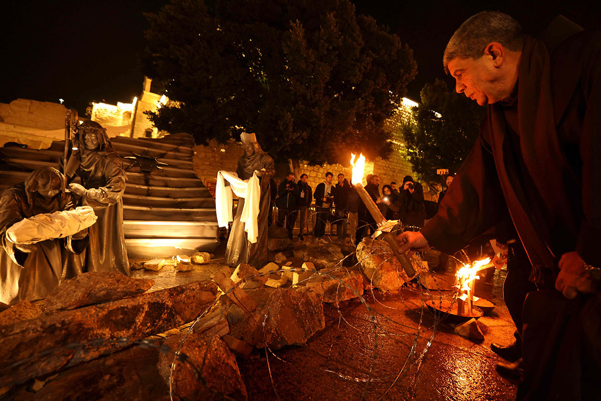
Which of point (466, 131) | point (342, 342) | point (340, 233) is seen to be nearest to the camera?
point (342, 342)

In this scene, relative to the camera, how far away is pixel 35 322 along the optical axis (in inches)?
75.8

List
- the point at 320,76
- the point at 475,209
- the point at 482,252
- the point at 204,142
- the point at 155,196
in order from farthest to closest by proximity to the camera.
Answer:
the point at 204,142
the point at 320,76
the point at 155,196
the point at 482,252
the point at 475,209

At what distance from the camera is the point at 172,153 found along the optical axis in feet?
29.9

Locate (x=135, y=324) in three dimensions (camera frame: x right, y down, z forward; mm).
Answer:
(-1396, 1047, 2365)

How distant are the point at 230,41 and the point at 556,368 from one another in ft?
51.1

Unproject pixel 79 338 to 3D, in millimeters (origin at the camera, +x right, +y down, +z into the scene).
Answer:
(-1634, 1018, 2064)

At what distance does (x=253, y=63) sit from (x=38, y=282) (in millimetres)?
13330

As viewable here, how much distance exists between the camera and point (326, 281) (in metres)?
3.97

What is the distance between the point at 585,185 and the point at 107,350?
3093mm

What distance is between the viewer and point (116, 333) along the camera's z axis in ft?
7.36

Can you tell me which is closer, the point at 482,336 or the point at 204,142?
the point at 482,336

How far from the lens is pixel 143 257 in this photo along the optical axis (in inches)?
268

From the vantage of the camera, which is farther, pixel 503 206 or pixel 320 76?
pixel 320 76

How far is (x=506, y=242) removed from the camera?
2.11 meters

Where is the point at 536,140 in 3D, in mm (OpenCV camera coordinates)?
(1154, -293, 1365)

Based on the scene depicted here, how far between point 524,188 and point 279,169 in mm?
13178

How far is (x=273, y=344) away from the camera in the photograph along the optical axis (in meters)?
2.75

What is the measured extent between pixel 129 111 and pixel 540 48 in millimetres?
36867

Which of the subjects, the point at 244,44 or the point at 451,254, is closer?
the point at 451,254

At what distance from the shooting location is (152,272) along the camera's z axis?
553 cm

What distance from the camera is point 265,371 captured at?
2.40 meters

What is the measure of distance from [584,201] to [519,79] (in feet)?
2.17
